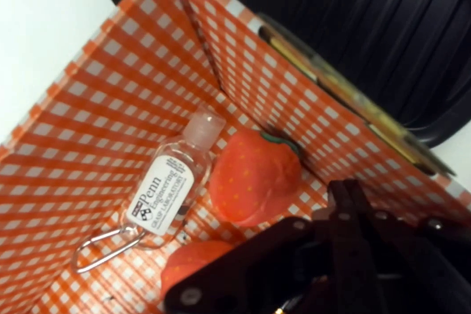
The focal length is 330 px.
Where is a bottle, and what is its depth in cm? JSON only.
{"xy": [177, 172], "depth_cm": 20.0}
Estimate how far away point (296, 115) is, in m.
0.152
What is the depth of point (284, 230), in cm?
11.7
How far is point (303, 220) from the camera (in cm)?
12.4
